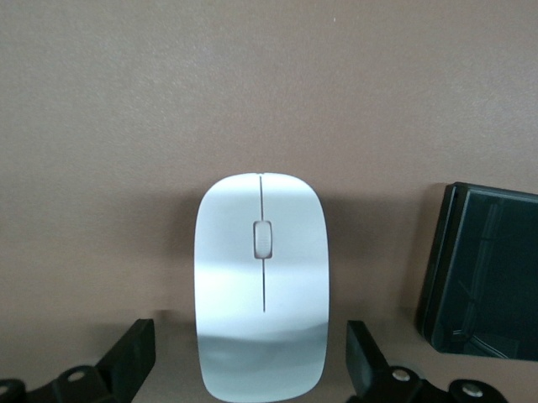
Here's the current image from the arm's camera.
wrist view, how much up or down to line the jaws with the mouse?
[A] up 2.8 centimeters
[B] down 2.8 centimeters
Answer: A
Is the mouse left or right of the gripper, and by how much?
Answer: right 0.6 centimeters
